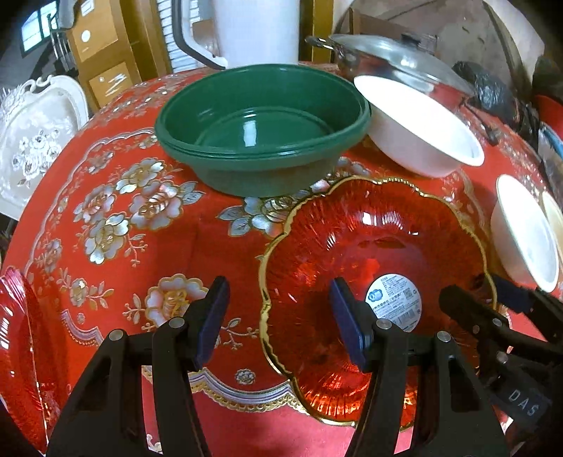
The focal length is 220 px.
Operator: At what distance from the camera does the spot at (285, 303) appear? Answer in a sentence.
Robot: From the lens, the spot at (285, 303) is about 109 millimetres away.
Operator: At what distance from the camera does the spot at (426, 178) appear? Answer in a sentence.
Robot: From the lens, the spot at (426, 178) is about 179 millimetres away.
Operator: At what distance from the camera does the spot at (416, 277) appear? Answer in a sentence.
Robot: From the lens, the spot at (416, 277) is about 127 millimetres away.
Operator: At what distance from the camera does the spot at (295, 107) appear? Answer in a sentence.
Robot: From the lens, the spot at (295, 107) is about 217 millimetres away.
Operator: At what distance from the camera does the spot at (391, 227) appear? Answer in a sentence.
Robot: From the lens, the spot at (391, 227) is about 142 millimetres away.
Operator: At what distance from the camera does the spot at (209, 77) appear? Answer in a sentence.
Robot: From the lens, the spot at (209, 77) is about 176 millimetres away.
